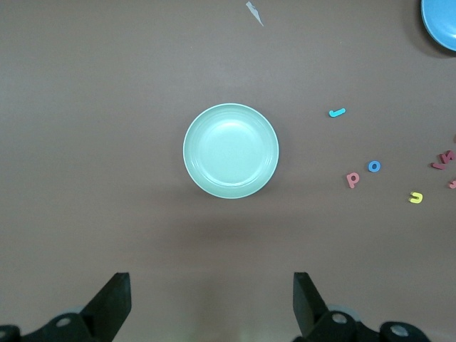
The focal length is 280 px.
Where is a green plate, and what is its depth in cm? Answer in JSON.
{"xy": [230, 142], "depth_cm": 58.6}
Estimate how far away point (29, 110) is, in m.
0.587
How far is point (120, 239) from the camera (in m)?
0.636
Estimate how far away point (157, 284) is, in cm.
65.6
